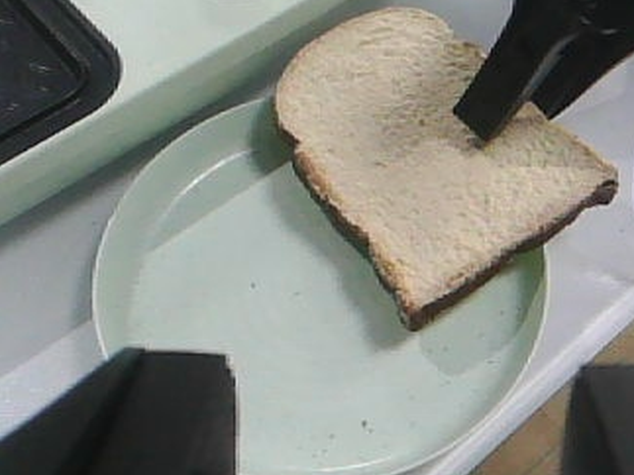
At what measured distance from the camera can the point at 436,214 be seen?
39.1 centimetres

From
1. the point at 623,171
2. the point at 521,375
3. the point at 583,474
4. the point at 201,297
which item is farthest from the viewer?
the point at 623,171

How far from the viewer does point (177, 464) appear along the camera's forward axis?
9.4 cm

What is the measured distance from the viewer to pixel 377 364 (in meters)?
0.391

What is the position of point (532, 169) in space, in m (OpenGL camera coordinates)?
(0.090, 0.028, -0.396)

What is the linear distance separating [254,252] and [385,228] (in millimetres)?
64

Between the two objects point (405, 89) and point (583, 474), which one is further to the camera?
point (405, 89)

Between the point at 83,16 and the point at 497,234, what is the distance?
20.0 cm

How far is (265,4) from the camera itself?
0.424 meters

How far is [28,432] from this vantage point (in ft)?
0.308

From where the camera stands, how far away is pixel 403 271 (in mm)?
379

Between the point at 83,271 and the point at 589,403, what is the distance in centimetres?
34.5

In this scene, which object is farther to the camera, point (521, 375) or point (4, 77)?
point (4, 77)

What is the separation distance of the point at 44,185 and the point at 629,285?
24.9cm

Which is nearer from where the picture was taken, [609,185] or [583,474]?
[583,474]

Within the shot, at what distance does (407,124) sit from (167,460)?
33.1cm

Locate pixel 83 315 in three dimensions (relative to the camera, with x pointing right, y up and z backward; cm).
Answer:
(-9.6, -3.2, -41.3)

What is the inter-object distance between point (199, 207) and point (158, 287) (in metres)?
0.042

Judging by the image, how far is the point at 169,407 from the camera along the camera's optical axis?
4.06 inches

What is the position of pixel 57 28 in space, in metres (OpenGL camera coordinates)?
(-0.110, 0.089, -0.421)

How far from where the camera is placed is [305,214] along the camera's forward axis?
16.96 inches

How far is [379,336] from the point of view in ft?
1.306

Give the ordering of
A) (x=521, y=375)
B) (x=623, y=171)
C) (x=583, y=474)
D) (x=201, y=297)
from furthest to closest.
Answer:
(x=623, y=171)
(x=201, y=297)
(x=521, y=375)
(x=583, y=474)
